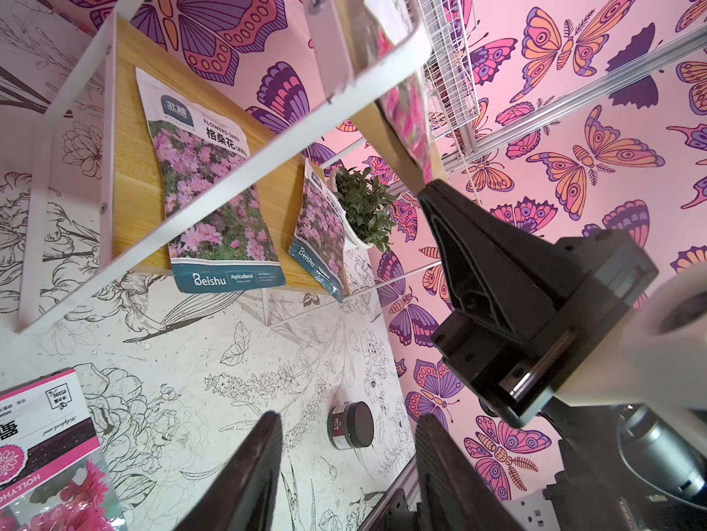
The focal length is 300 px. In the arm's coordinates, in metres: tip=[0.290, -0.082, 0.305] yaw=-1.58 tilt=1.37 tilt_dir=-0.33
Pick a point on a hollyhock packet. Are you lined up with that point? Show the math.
Hollyhock packet: at (223, 255)
Where the gripper would land if lowered straight down: (16, 491)
Gap right in the picture ~ 0.003 m
Gap up in the picture ~ 0.137 m
Picture right, in the arm's axes = (cos(yaw), sin(yaw)) = (cos(-1.58), sin(-1.58)) = (-0.009, -1.000)
Picture up, in the arm's axes = (-sin(yaw), cos(yaw)) = (1.000, -0.009)
Move = gap right * picture right + gap up * picture up = 0.003 * (-0.009, -1.000) + 0.137 * (1.000, -0.009) = (0.137, -0.004) m
Goal = tip + move = (0.290, -0.082) + (0.137, -0.004) = (0.427, -0.086) m
Distance to move = sqrt(0.137**2 + (-0.004)**2) = 0.137 m
Lined up (within 0.02 m)? 0.137 >= 0.02, so no
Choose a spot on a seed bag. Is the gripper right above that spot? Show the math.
Seed bag: at (317, 244)
Where the gripper would land if lowered straight down: (16, 491)
Gap right in the picture ~ 0.104 m
Gap up in the picture ~ 0.228 m
Picture right, in the arm's axes = (cos(yaw), sin(yaw)) = (cos(-1.58), sin(-1.58)) = (-0.009, -1.000)
Picture up, in the arm's axes = (-sin(yaw), cos(yaw)) = (1.000, -0.009)
Move = gap right * picture right + gap up * picture up = 0.104 * (-0.009, -1.000) + 0.228 * (1.000, -0.009) = (0.227, -0.106) m
Goal = tip + move = (0.290, -0.082) + (0.227, -0.106) = (0.517, -0.188) m
Distance to move = sqrt(0.227**2 + (-0.106)**2) = 0.251 m
Lined up (within 0.02 m)? 0.251 >= 0.02, so no
